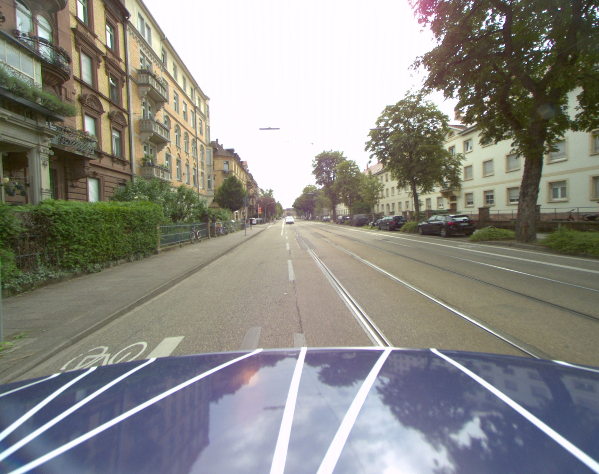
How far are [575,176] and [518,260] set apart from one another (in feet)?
52.6

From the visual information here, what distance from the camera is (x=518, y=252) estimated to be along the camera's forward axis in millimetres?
9741

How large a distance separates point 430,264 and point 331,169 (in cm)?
4247

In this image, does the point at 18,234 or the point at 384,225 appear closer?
the point at 18,234

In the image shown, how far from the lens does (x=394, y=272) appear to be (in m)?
7.05

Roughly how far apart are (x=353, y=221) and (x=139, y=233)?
29724 mm

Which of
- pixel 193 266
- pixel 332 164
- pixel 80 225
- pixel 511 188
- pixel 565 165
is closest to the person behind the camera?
pixel 80 225

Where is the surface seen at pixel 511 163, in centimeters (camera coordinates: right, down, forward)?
(1931, -669, 2211)

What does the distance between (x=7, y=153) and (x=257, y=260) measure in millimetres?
10664

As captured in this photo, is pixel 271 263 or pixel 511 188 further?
pixel 511 188

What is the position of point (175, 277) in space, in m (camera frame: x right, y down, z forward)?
(-3.54, 1.16, 7.41)

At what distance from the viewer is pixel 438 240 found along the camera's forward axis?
15.1 meters

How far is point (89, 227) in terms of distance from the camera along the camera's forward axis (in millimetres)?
7168

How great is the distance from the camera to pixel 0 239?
502 centimetres

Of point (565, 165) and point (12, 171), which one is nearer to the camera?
point (12, 171)

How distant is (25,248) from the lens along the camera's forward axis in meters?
5.73

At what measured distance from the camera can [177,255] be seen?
37.8 feet

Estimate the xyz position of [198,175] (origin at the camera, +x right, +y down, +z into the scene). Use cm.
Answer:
(-1347, -830, 3347)

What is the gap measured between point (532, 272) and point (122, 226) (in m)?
12.3

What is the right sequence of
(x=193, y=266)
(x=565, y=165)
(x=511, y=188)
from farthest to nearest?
(x=511, y=188) → (x=565, y=165) → (x=193, y=266)

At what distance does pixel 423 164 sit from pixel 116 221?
18552mm

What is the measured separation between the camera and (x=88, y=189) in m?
15.2

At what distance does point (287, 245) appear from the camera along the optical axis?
14536 mm
